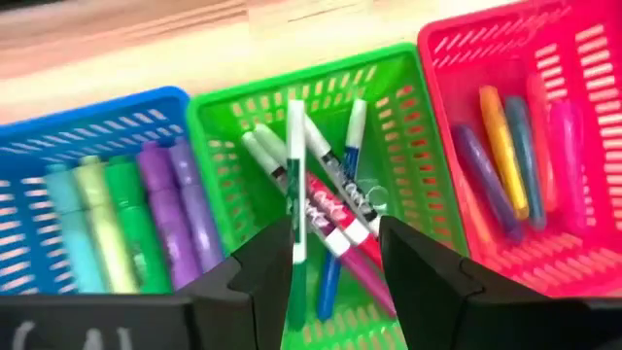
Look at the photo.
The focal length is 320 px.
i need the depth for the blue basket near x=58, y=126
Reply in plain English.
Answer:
In camera coordinates, the blue basket near x=58, y=126 has a depth of 14 centimeters.
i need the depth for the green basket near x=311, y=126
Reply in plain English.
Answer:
In camera coordinates, the green basket near x=311, y=126 has a depth of 17 centimeters.
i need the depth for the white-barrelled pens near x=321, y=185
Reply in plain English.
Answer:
In camera coordinates, the white-barrelled pens near x=321, y=185 has a depth of 18 centimeters.
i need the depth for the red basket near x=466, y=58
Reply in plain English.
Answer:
In camera coordinates, the red basket near x=466, y=58 has a depth of 19 centimeters.
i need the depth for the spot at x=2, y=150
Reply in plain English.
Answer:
In camera coordinates, the spot at x=2, y=150 has a depth of 14 centimeters.
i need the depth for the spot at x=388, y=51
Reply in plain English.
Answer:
In camera coordinates, the spot at x=388, y=51 has a depth of 15 centimeters.
